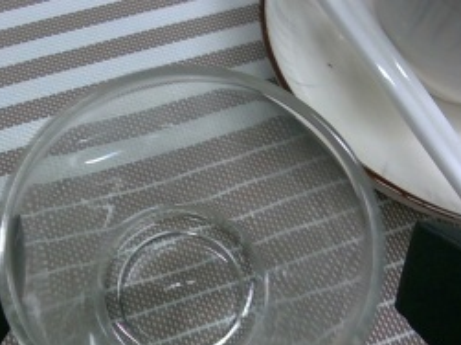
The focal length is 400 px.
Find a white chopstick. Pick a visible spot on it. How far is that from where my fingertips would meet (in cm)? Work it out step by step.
Where the fingertips would meet: pixel (206, 246), depth ≈ 11.4 cm
White chopstick: pixel (439, 151), depth ≈ 13.3 cm
Ahead = object depth - fingertip depth = 13.3 - 11.4 = 1.9 cm
Right of the fingertips ≈ 8.0 cm
Down from the fingertips ≈ -3.1 cm
Distance = √(ahead² + right² + down²) = √(1.9² + 8.0² + (-3.1)²) = 8.8 cm
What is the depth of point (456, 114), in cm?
16.4
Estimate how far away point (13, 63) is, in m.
0.19
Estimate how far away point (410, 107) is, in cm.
13.7
